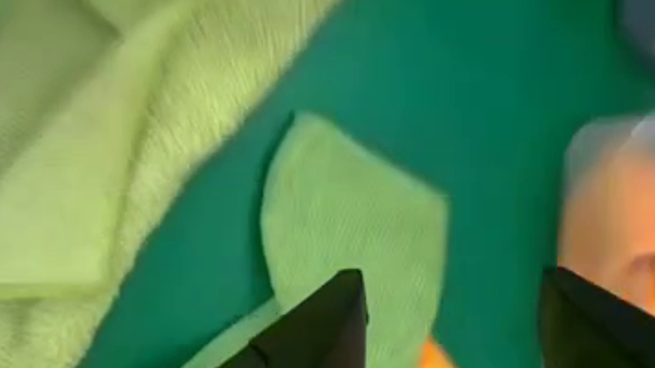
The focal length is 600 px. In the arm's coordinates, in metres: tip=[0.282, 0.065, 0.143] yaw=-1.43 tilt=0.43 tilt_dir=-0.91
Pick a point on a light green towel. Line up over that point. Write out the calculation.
Light green towel: pixel (352, 216)
Where the gripper would land: (285, 196)
Offset right in the picture ~ 0.025 m
Offset up in the picture ~ -0.008 m
Picture right, in the arm's axes = (cos(yaw), sin(yaw)) = (cos(-1.43), sin(-1.43)) = (0.140, -0.990)
Picture up, in the arm's axes = (-sin(yaw), cos(yaw)) = (0.990, 0.140)
Move = offset right * picture right + offset up * picture up = 0.025 * (0.140, -0.990) + (-0.008) * (0.990, 0.140) = (-0.004, -0.026) m
Goal = tip + move = (0.282, 0.065) + (-0.004, -0.026) = (0.278, 0.039) m
Distance to move = sqrt((-0.004)**2 + (-0.026)**2) = 0.026 m
Lined up to begin with (within 0.02 m)? 0.026 >= 0.02, so no
